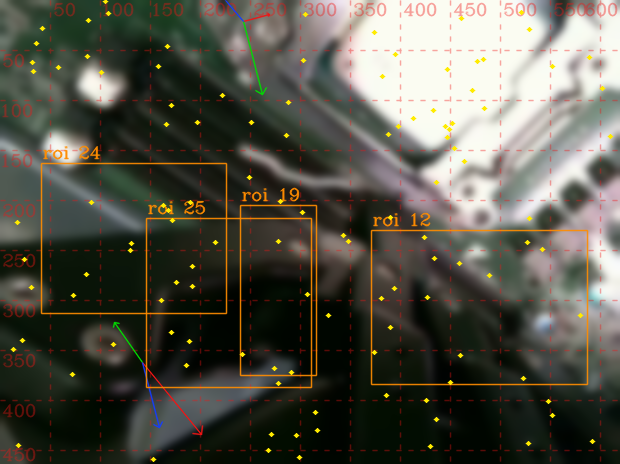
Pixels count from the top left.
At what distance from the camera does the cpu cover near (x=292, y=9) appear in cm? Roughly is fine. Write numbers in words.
fourteen centimetres
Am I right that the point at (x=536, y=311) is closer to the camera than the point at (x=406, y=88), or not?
no
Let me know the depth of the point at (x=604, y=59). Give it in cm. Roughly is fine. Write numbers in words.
fourteen centimetres
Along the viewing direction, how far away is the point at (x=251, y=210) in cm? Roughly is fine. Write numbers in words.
eighteen centimetres
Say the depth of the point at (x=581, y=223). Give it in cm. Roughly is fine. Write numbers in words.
seventeen centimetres
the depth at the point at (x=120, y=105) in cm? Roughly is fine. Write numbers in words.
fifteen centimetres
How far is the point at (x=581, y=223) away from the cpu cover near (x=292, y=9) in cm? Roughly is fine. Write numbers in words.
ten centimetres
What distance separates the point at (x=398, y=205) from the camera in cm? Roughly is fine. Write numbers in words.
sixteen centimetres
